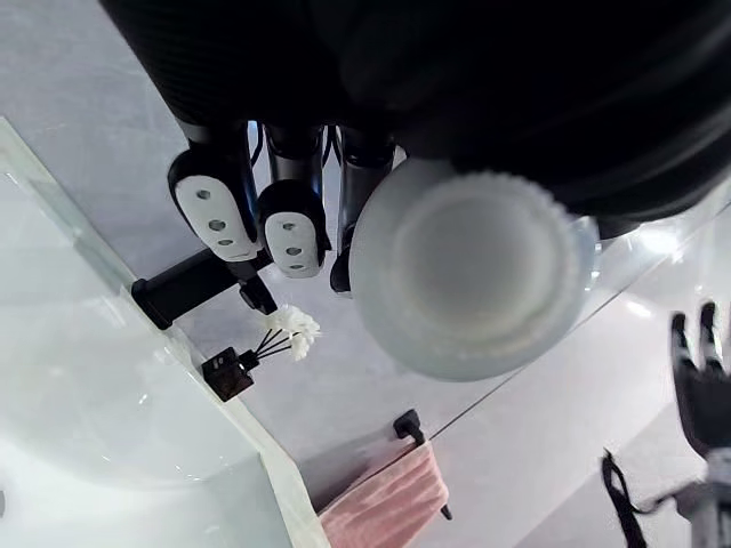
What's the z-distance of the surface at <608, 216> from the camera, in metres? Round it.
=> 0.06 metres
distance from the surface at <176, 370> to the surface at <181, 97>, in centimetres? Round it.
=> 33 centimetres
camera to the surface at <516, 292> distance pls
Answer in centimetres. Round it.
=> 7 centimetres
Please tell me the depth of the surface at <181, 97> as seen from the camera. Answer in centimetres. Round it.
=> 7 centimetres
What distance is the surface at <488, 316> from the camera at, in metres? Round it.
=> 0.07 metres
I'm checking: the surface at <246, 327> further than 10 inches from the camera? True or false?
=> true
